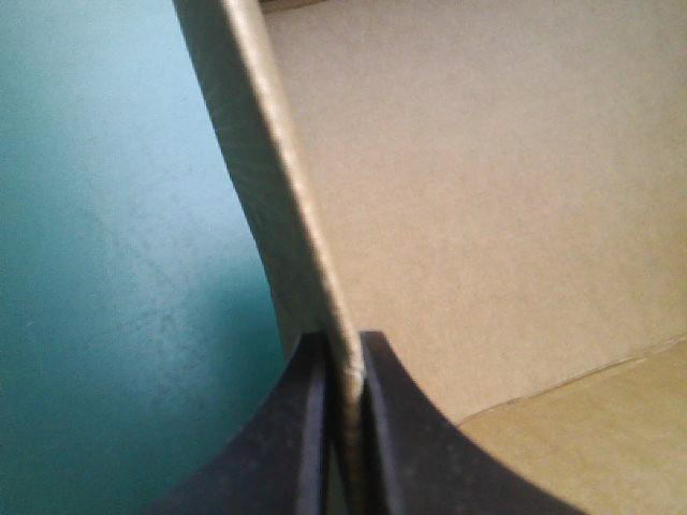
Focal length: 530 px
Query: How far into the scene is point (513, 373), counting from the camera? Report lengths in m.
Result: 0.208 meters.
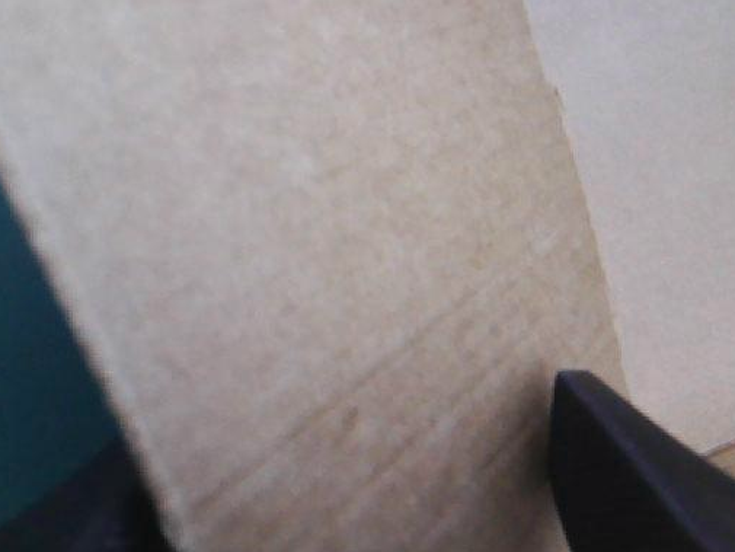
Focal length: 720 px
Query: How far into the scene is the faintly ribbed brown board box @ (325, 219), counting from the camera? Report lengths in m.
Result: 0.090 meters.
